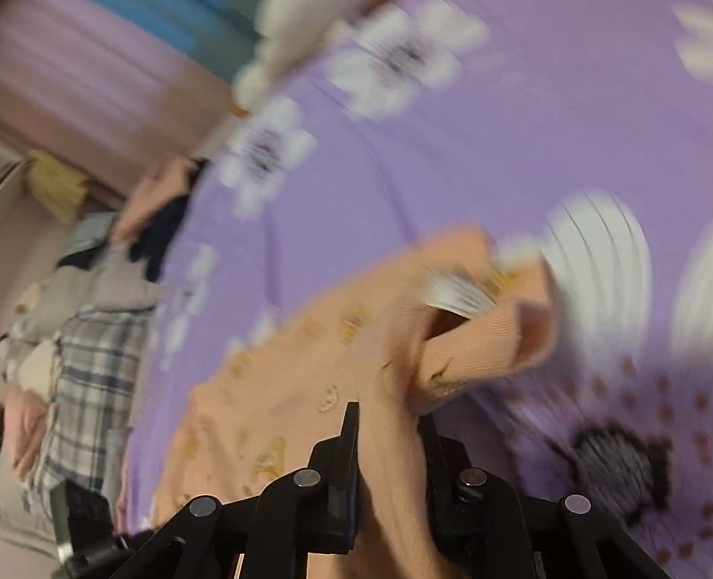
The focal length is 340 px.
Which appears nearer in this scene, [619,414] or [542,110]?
[619,414]

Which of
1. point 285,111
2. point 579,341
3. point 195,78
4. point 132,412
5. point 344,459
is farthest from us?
point 195,78

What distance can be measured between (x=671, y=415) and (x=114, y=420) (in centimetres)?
105.7

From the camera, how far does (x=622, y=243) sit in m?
0.12

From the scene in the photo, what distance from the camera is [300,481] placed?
7.6 centimetres

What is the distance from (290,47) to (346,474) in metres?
0.77

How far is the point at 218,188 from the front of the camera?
2.169 feet

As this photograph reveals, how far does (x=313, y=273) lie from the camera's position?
0.979ft

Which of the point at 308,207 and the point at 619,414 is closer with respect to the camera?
the point at 619,414

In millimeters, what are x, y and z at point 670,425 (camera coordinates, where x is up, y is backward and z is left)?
(-44, -74, -107)

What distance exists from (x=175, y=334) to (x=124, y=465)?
11.53 inches

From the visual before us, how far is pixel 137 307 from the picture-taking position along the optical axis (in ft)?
3.04

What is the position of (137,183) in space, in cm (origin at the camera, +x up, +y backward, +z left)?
(55.9, -143.2, 111.0)

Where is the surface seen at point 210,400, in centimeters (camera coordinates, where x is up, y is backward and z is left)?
(-10.1, -29.5, 14.0)

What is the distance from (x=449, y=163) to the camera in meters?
0.23

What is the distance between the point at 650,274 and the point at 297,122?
0.55 meters

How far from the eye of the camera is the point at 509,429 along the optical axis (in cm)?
11.4

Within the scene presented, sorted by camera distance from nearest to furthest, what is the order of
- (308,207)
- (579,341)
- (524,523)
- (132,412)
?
(524,523) → (579,341) → (308,207) → (132,412)

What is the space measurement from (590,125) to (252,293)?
1.179 feet

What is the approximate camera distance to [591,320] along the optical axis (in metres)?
0.12

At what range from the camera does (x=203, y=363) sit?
419 millimetres

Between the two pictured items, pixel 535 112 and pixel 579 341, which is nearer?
pixel 579 341
